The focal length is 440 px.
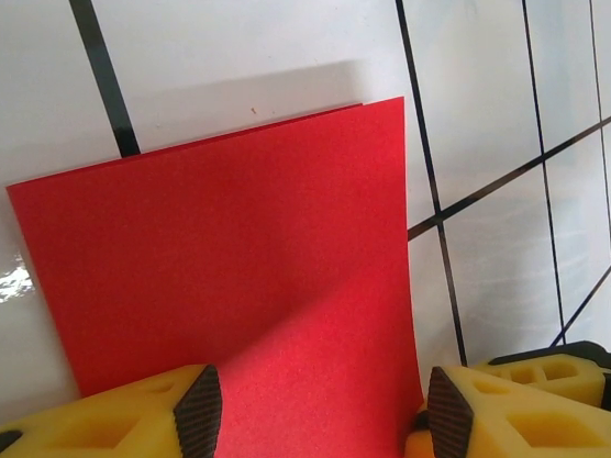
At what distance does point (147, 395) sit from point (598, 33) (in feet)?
1.088

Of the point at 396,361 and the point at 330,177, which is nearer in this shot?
the point at 330,177

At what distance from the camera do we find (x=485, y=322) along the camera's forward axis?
0.181 m

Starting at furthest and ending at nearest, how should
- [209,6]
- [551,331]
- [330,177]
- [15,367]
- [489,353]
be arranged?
[551,331] > [489,353] > [330,177] > [209,6] > [15,367]

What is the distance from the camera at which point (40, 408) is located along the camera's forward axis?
7.8cm

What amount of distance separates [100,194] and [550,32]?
9.41 inches

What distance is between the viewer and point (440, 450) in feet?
0.282

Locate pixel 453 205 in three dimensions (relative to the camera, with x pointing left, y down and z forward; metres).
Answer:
(-0.056, -0.009, 0.164)

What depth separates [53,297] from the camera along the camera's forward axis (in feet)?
0.256

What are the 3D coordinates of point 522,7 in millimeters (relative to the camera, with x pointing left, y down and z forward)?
(-103, -105, 201)

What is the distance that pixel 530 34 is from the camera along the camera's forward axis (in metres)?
0.207

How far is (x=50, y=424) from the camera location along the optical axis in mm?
67

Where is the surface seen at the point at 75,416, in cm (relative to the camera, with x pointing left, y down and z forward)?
(3.7, 3.0, 7.0)

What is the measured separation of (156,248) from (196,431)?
0.118 feet

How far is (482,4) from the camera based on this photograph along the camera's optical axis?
0.578 feet

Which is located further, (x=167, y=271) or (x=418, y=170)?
(x=418, y=170)

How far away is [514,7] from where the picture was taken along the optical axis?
0.196 meters

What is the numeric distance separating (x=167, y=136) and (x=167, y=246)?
23mm

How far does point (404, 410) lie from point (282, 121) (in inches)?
4.06

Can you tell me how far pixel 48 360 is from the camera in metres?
0.079

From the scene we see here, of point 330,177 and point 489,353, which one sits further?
point 489,353

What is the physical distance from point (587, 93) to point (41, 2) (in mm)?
290

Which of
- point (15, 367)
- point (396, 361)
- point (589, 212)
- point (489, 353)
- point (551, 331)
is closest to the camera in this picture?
point (15, 367)
